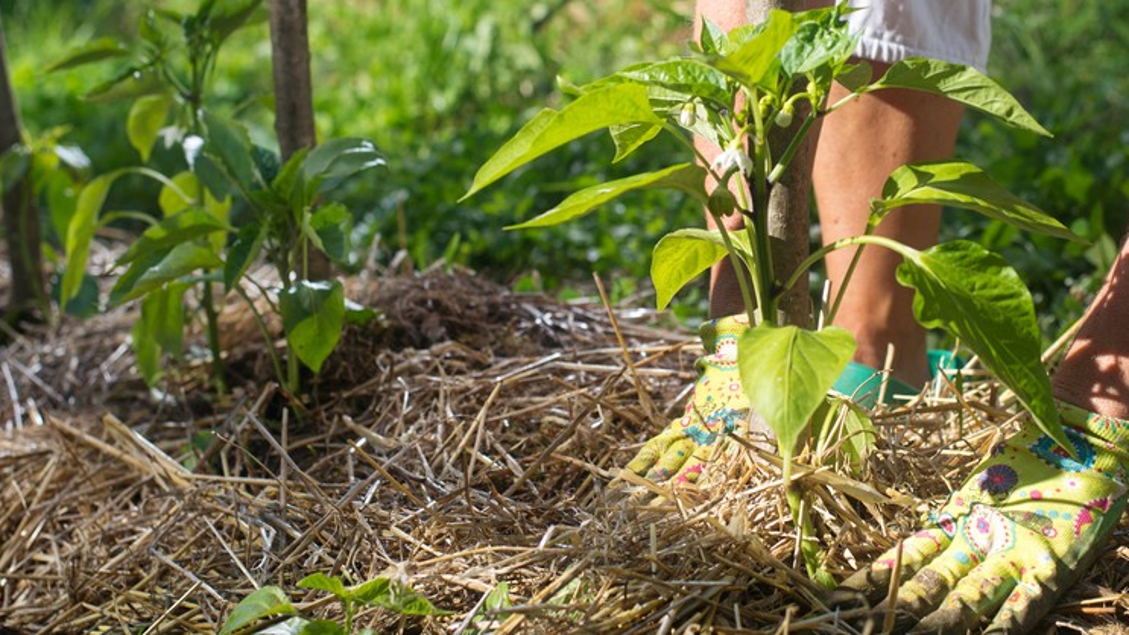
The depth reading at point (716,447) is 1.41 meters.
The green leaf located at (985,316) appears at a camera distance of 1.23 meters.
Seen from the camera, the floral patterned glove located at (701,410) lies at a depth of 1.44 meters.
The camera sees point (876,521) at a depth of 1.39 meters.
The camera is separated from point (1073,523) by 1.30 meters.
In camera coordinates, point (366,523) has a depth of 1.44 meters.
